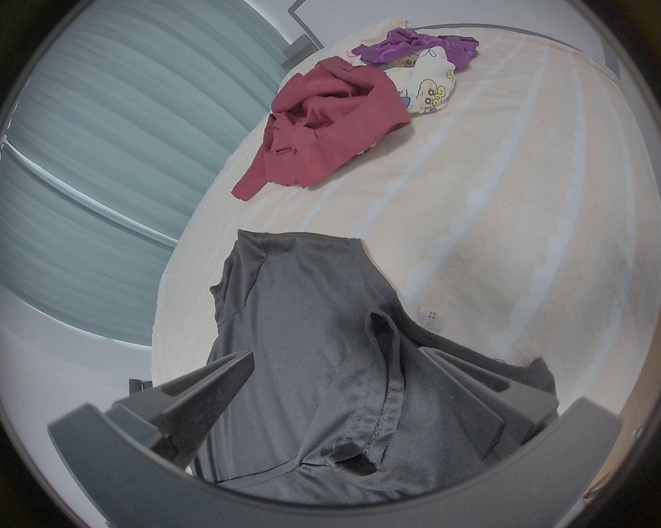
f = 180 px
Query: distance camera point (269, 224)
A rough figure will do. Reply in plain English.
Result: The estimated depth of point (269, 224) from the camera is 11 inches.
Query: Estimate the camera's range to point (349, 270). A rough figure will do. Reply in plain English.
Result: Looking through the camera, point (349, 270) is about 6 inches away.
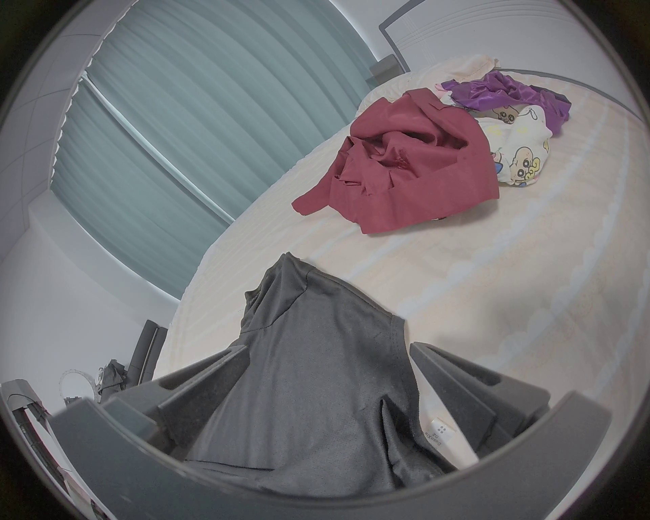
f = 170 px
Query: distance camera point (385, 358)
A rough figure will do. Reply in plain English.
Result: The estimated depth of point (385, 358) from the camera is 5 inches.
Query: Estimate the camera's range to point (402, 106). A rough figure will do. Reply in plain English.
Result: Looking through the camera, point (402, 106) is about 8 inches away.
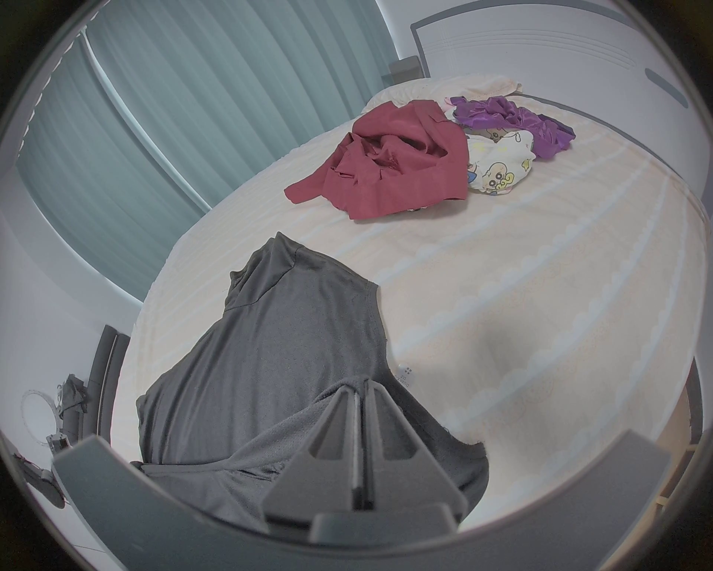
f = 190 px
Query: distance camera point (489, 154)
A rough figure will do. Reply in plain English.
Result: The estimated depth of point (489, 154) from the camera is 8 inches.
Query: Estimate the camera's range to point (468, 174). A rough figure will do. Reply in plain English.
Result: Looking through the camera, point (468, 174) is about 8 inches away.
